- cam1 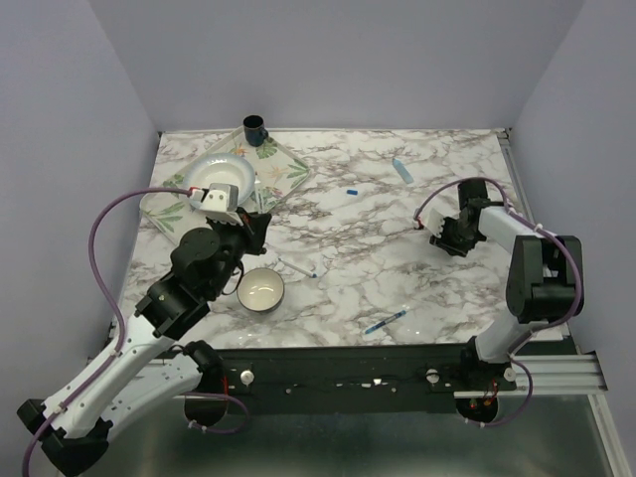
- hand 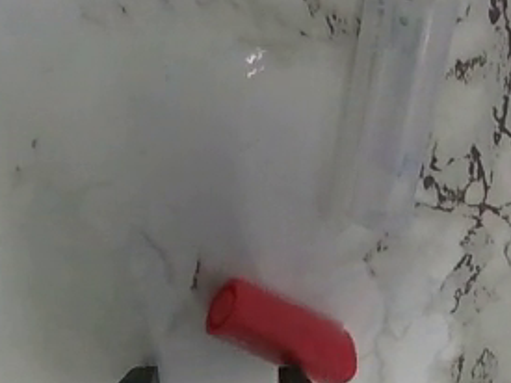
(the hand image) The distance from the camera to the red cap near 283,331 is 14.3 centimetres.
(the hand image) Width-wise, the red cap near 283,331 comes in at 1.3 centimetres.
